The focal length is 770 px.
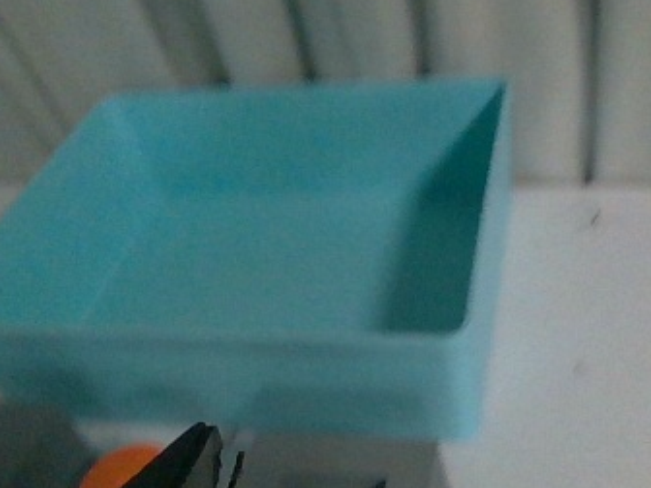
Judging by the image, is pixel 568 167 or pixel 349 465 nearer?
pixel 349 465

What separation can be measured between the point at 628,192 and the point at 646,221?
0.115 ft

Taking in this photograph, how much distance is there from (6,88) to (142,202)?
13.5 centimetres

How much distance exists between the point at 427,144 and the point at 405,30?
0.280ft

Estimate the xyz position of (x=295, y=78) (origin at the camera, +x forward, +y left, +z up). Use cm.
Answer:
(58.0, 2.1, 12.2)

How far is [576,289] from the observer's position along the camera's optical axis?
1.635 feet

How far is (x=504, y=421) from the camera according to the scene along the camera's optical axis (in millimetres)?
439

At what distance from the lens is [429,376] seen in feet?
1.296

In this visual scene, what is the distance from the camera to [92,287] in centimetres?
59.1

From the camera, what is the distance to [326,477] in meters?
0.341

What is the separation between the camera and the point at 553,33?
19.47 inches

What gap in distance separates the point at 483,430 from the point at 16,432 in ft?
0.809

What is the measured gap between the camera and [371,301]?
533 millimetres

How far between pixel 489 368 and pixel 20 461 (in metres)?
0.260

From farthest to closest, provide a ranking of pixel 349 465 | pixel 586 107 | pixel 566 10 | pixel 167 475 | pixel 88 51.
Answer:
1. pixel 88 51
2. pixel 586 107
3. pixel 566 10
4. pixel 349 465
5. pixel 167 475

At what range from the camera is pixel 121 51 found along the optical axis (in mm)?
599

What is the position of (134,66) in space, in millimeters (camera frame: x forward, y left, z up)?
(607, 141, 133)

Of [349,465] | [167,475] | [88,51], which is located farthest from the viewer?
[88,51]

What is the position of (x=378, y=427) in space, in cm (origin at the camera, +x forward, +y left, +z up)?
(44.1, -3.1, -10.5)

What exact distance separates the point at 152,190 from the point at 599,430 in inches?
15.98

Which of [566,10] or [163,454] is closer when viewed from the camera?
[163,454]

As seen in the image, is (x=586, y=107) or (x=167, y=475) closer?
(x=167, y=475)

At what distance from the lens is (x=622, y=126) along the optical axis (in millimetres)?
525
